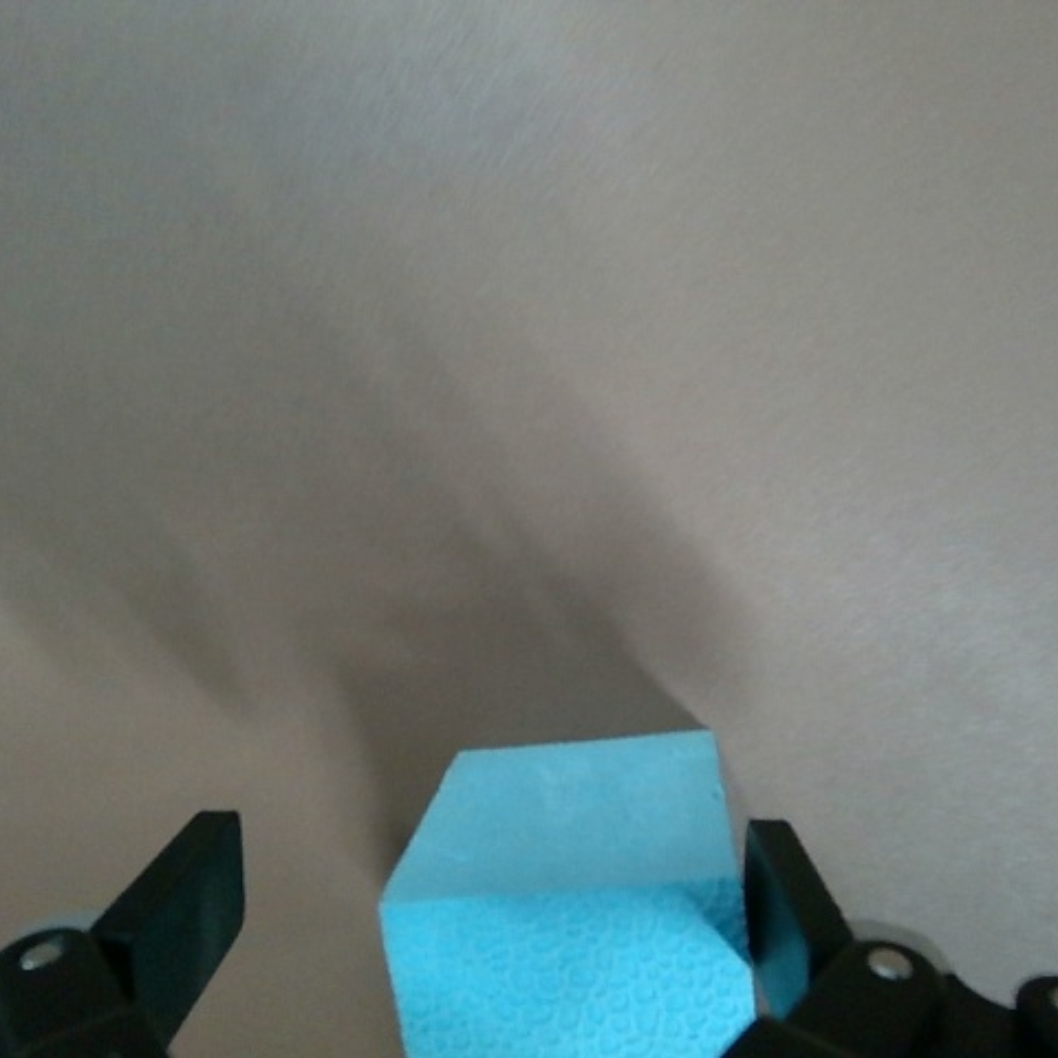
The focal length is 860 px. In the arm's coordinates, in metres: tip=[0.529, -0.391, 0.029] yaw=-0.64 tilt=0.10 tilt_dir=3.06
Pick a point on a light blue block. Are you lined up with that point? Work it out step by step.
Light blue block: pixel (576, 904)
Spot straight below the gripper: (495, 861)
Error right in the picture ≈ 0.018 m
Error up in the picture ≈ 0.010 m (measured in the arm's xy plane; from this camera angle, the point appears below the landing spot)
Picture right, in the arm's axes = (cos(yaw), sin(yaw)) = (cos(-0.64), sin(-0.64)) = (0.802, -0.597)
Picture up, in the arm's axes = (-sin(yaw), cos(yaw)) = (0.597, 0.802)
Move = error right * picture right + error up * picture up = 0.018 * (0.802, -0.597) + 0.010 * (0.597, 0.802) = (0.020, -0.003) m
New position = tip + move = (0.529, -0.391) + (0.020, -0.003) = (0.549, -0.394) m
Distance to move = sqrt(0.020^2 + (-0.003)^2) = 0.02022 m
Lined up (within 0.02 m)? 0.02022 >= 0.02, so no
